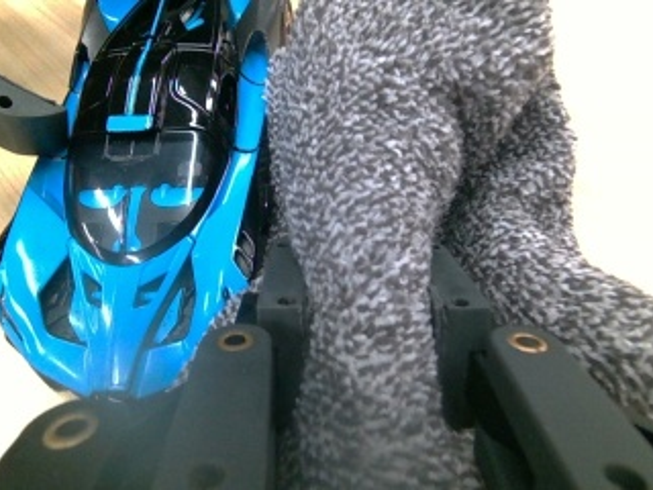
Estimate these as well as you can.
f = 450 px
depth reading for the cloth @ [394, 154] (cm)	6.8
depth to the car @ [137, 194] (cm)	10.9
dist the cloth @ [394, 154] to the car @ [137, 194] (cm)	7.1
